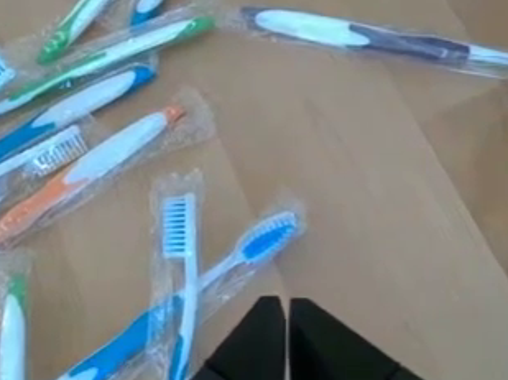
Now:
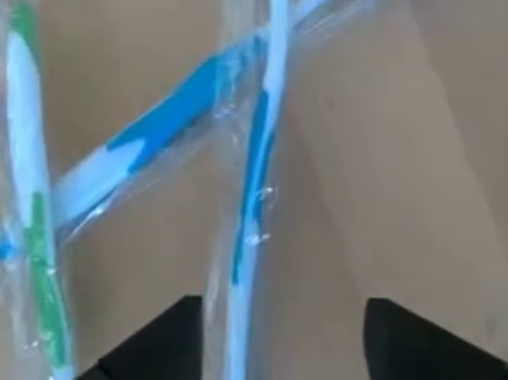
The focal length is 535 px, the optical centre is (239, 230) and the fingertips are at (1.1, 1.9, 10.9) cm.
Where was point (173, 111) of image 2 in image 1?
[118, 348]
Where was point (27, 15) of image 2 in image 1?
[21, 283]
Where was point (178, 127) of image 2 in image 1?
[121, 360]
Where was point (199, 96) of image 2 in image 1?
[137, 338]
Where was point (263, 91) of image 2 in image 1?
[180, 334]
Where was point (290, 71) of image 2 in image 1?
[199, 320]
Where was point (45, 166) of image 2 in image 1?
out of view
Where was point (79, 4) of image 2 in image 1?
[58, 274]
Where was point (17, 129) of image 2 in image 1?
[4, 361]
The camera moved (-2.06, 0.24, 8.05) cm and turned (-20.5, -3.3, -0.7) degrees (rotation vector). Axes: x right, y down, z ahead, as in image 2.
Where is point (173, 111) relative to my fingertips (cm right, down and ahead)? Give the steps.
Match in image 1: (118, 348)
Lens distortion: small
With the camera's turn undone = (118, 348) rotated by (20.5, 3.3, 0.7) degrees = (151, 153)
Shift in y = 153 − 111 = 42 px
Pixels from centre = 153 − 230 = -77 px
Depth = (focal length × move down − pixels from centre × move ahead) ÷ shift = (535 × 0.24 − (-77) × 8.05) ÷ 42 = (128.4 − (-619.85)) ÷ 42 = 748.25 ÷ 42 = 17.8 cm
Right of the camera = (x − centre x) × depth ÷ focal length = (173 − 239) × 17.8 ÷ 535 = -2.2 cm
Down from the camera = (y − centre y) × depth ÷ focal length = (111 − 230) × 17.8 ÷ 535 = -4.0 cm
Offset = (right, down, depth) − fingertips = (-2.2, -4.0, 17.8) − (1.1, 1.9, 10.9) = (-3.3, -5.9, 6.9) cm
Between the fingers? no
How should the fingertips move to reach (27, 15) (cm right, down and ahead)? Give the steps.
Match in image 1: (21, 283)
Lens distortion: small
With the camera's turn undone = (21, 283) rotated by (20.5, 3.3, 0.7) degrees = (51, 87)
Shift in y = 87 − 15 = 72 px
Pixels from centre = 87 − 230 = -143 px
Depth = (focal length × move down − pixels from centre × move ahead) ÷ shift = (535 × 0.24 − (-143) × 8.05) ÷ 72 = (128.4 − (-1151.15)) ÷ 72 = 1279.55 ÷ 72 = 17.8 cm
Right of the camera = (x − centre x) × depth ÷ focal length = (27 − 239) × 17.8 ÷ 535 = -7.1 cm
Down from the camera = (y − centre y) × depth ÷ focal length = (15 − 230) × 17.8 ÷ 535 = -7.2 cm
Offset = (right, down, depth) − fingertips = (-7.1, -7.2, 17.8) − (1.1, 1.9, 10.9) = (-8.2, -9.1, 6.9) cm
Between the fingers? no
